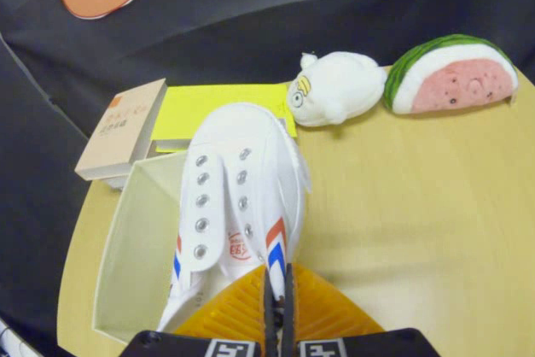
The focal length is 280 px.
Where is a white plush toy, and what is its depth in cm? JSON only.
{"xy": [334, 89], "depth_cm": 45.8}
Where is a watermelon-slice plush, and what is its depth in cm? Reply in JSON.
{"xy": [450, 76], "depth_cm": 40.3}
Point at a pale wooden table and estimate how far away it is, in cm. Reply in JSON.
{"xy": [461, 215], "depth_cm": 33.8}
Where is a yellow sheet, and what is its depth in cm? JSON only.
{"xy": [204, 105], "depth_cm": 52.0}
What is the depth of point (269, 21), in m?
0.613
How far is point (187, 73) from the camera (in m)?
0.709
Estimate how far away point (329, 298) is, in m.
0.103
